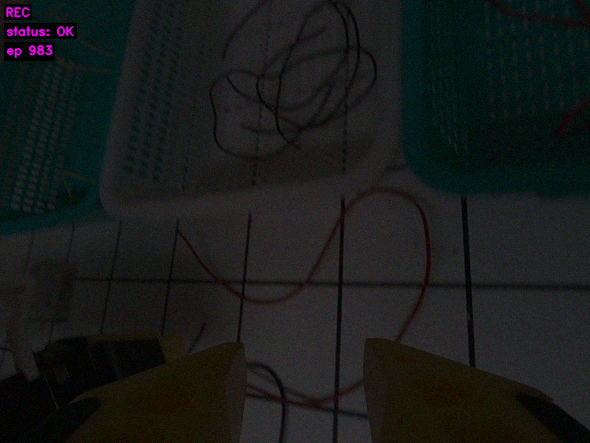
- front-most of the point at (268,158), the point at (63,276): point at (63,276)
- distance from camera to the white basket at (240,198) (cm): 25.0
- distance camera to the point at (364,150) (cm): 32.7
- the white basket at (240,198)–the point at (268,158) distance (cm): 13.3
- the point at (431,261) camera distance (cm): 28.2
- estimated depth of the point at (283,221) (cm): 35.3
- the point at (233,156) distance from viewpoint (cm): 39.6
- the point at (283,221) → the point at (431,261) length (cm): 14.0
